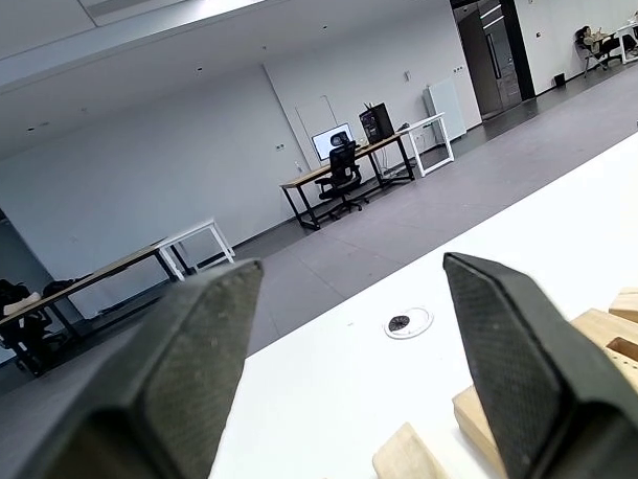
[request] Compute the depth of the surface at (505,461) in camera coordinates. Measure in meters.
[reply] Somewhere near 0.06 m.
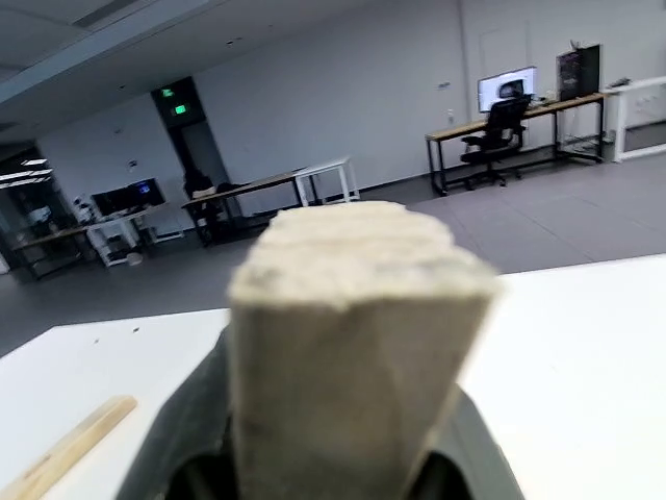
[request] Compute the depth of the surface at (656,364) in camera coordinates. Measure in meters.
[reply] Somewhere near 0.24 m.
